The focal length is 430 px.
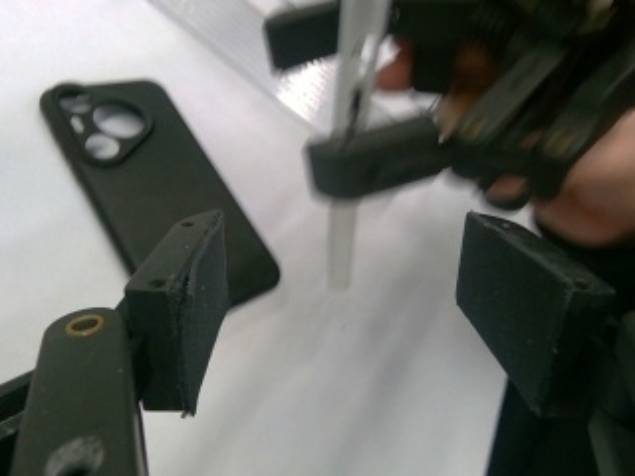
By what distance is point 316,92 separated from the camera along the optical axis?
1.217 feet

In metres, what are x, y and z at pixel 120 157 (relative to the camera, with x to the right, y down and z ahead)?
(-0.111, -0.045, 0.236)

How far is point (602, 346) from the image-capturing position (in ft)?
0.244

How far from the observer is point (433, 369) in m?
0.274

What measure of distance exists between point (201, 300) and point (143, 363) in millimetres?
18

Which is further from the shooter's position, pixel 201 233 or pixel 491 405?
pixel 491 405

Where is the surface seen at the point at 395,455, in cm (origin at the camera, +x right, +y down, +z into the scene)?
(4.2, 11.7, 23.2)

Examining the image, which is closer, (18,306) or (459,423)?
(18,306)

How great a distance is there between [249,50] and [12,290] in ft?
0.861

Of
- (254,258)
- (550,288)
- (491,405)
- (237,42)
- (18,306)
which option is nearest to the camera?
(550,288)

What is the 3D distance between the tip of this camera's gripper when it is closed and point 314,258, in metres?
0.166

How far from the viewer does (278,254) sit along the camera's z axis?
26.7 cm

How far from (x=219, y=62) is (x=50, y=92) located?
0.445 ft

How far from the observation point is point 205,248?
0.288 ft

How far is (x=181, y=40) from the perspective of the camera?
331 mm

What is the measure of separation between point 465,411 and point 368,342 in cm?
7.5

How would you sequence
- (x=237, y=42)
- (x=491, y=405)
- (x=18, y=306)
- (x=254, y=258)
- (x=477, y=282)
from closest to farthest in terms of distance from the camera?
(x=477, y=282) < (x=18, y=306) < (x=254, y=258) < (x=491, y=405) < (x=237, y=42)

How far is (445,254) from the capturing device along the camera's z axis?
0.339m

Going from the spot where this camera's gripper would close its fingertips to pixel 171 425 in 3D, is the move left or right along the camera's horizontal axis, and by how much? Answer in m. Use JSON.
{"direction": "left", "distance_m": 0.071}

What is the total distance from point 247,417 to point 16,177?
17.0 centimetres

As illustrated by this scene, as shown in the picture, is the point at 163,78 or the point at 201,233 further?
the point at 163,78

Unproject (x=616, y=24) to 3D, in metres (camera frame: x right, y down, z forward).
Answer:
(0.096, -0.069, 0.142)

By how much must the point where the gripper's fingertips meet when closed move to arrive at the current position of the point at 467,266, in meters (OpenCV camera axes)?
(0.036, 0.006, 0.007)

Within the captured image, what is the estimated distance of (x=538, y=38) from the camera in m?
0.150

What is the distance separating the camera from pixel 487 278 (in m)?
0.102

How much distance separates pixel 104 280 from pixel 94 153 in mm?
77

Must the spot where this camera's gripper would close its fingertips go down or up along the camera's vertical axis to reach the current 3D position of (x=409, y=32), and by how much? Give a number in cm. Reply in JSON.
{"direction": "up", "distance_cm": 8.6}
